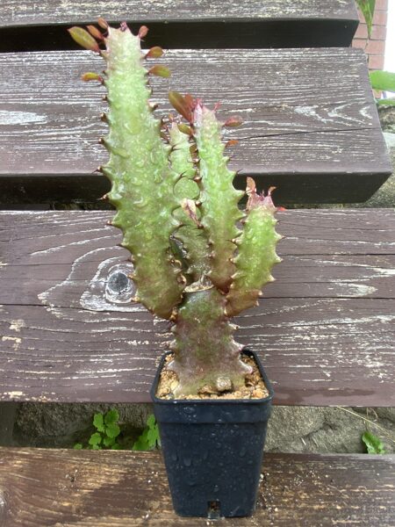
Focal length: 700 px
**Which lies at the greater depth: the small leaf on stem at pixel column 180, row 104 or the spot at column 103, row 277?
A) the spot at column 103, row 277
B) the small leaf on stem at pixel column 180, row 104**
A)

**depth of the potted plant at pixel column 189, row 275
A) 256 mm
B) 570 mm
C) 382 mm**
C)

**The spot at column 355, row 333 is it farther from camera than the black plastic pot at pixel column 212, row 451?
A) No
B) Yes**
B)

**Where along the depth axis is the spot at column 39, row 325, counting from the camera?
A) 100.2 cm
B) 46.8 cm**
B)

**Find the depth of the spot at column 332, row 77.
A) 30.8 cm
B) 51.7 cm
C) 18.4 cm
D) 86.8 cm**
B)

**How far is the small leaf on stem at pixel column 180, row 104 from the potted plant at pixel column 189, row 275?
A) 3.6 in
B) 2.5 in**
A)

